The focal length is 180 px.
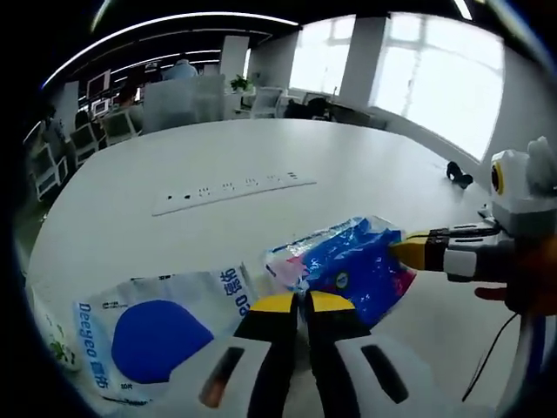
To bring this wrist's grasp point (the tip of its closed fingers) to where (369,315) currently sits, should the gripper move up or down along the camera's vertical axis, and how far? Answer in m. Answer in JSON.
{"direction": "down", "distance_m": 0.034}

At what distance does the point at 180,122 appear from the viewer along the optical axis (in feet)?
2.251

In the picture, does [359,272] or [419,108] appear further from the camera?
[419,108]

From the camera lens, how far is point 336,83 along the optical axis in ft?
8.476

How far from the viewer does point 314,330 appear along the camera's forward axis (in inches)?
2.84

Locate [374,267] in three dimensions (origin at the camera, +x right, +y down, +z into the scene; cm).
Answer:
(7.1, 4.7, 15.1)

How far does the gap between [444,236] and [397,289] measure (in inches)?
2.63

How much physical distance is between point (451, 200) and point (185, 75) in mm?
2498

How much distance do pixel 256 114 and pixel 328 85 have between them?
1.704m

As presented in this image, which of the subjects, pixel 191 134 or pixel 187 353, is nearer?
pixel 187 353

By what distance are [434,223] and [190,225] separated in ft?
1.463

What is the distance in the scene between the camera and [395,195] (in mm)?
369

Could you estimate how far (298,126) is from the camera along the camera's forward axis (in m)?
0.722

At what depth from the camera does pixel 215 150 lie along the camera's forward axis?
415 mm

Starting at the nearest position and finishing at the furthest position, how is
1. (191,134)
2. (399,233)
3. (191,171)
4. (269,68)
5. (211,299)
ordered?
(211,299) < (399,233) < (191,171) < (191,134) < (269,68)

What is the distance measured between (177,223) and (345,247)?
0.693ft

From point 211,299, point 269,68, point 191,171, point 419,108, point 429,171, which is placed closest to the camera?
point 211,299

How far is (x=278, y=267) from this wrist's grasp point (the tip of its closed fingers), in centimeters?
2.5

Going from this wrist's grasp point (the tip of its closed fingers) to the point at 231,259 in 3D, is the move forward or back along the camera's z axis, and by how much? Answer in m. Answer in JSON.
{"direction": "forward", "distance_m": 0.066}

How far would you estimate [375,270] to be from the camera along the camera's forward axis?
0.150 metres

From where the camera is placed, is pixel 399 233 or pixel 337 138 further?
pixel 337 138

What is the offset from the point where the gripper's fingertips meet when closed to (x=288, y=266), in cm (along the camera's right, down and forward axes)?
(-0.3, -1.1, 1.7)

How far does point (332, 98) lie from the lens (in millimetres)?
2668

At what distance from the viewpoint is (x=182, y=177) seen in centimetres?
30.1

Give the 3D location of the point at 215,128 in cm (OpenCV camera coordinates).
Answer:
(-29.8, -32.1, 58.4)

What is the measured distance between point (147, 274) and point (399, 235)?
0.274 metres

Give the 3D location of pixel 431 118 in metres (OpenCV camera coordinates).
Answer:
(1.632, -1.160, 1.549)
